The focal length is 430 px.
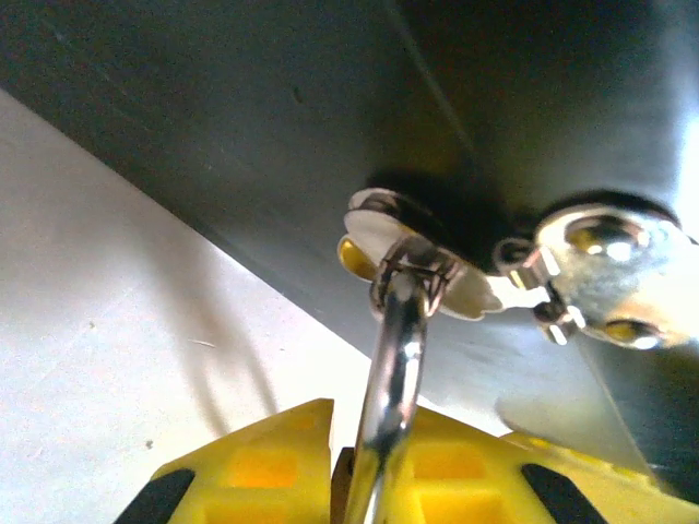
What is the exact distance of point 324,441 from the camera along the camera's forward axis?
0.236 ft

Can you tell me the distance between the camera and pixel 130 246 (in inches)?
3.19

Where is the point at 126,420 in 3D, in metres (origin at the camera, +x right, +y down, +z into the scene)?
(-0.043, 0.031, 0.082)

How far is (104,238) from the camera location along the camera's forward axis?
78 millimetres

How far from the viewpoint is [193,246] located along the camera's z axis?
9.0 cm

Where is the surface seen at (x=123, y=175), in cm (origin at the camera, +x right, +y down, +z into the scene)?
(-4.2, -1.6, 7.9)

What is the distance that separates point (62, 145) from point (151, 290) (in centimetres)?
3.0

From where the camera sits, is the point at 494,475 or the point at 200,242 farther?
the point at 200,242

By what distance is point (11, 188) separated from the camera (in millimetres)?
67

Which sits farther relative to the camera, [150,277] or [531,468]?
[150,277]

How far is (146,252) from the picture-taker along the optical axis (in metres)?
0.083

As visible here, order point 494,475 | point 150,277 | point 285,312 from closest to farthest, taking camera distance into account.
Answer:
1. point 494,475
2. point 150,277
3. point 285,312

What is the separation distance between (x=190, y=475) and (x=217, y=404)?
35mm

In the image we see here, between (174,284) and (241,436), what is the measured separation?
3.3cm

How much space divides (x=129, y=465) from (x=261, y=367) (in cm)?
3.3

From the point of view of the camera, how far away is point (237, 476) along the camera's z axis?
2.53 inches

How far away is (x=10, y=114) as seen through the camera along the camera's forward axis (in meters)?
0.067
